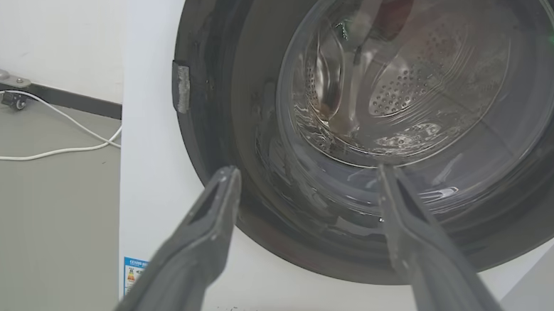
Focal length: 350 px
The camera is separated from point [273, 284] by 55.7 centimeters.
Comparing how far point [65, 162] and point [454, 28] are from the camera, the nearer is point [454, 28].
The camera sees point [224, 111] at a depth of 37.1 centimeters.
